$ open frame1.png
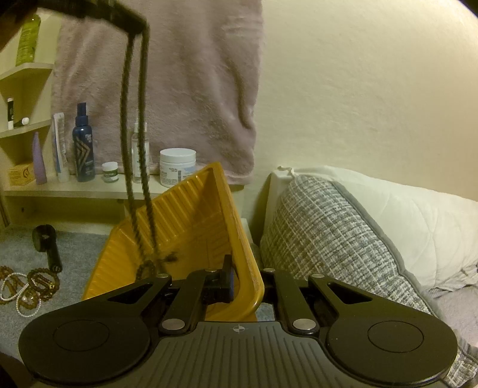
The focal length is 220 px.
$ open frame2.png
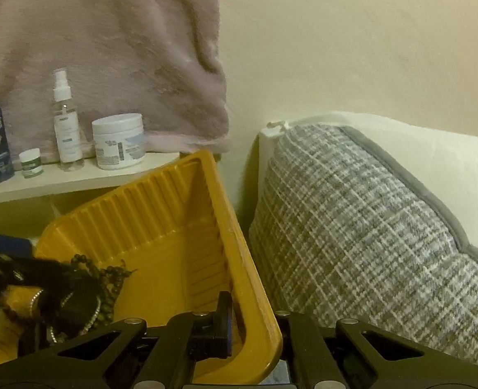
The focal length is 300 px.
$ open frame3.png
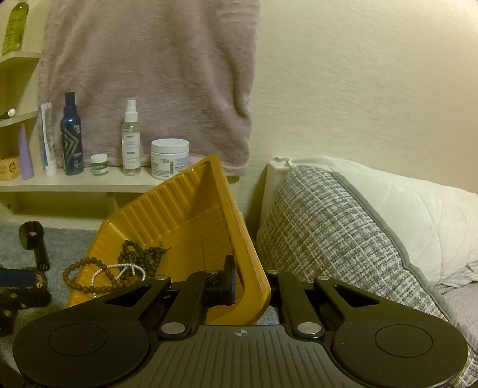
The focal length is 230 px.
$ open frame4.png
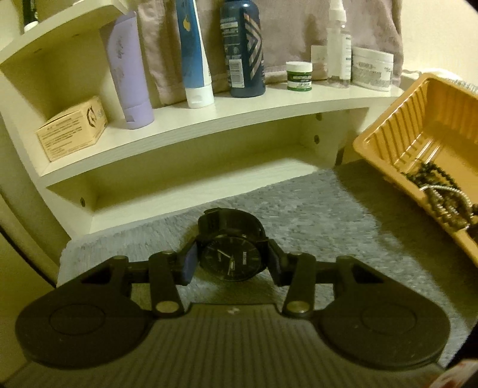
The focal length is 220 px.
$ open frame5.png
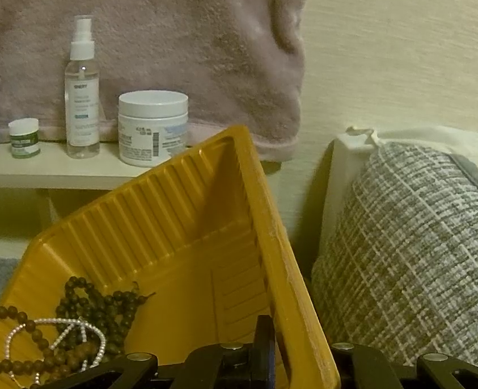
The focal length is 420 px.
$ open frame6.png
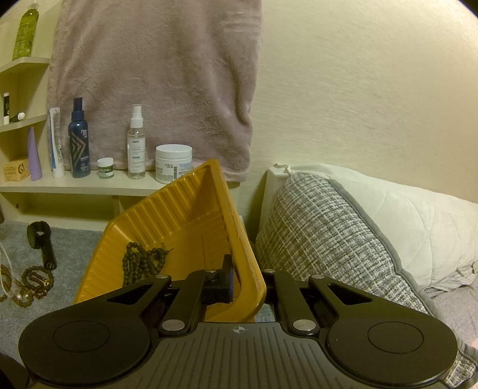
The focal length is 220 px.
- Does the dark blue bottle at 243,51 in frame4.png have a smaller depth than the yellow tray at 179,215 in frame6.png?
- Yes.
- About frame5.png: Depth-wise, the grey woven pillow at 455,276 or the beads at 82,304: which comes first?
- The grey woven pillow.
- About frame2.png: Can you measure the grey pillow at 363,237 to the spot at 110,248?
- 24.9 centimetres.
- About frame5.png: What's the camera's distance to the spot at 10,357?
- 23.3 centimetres.
